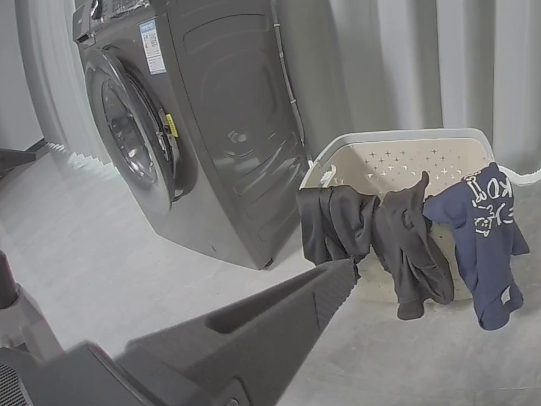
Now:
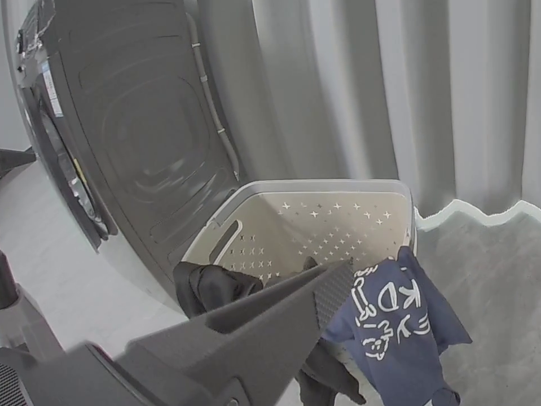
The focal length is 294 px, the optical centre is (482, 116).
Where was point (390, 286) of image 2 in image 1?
[493, 180]
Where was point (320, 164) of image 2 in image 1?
hidden
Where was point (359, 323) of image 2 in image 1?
[475, 205]
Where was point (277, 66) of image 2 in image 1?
[348, 47]
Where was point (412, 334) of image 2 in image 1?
[503, 221]
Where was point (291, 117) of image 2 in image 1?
[357, 91]
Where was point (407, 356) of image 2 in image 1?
[500, 239]
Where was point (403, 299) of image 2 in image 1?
[501, 190]
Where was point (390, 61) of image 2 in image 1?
[448, 44]
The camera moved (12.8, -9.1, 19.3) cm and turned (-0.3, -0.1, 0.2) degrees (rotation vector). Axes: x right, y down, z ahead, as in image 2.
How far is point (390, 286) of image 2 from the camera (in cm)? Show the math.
Match in image 1: (493, 180)
Lens distortion: too large to triangulate
Depth by eye ≈ 30.5 cm
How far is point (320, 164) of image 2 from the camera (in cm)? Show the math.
Match in image 1: hidden, so can't triangulate
Depth by eye ≈ 85.3 cm
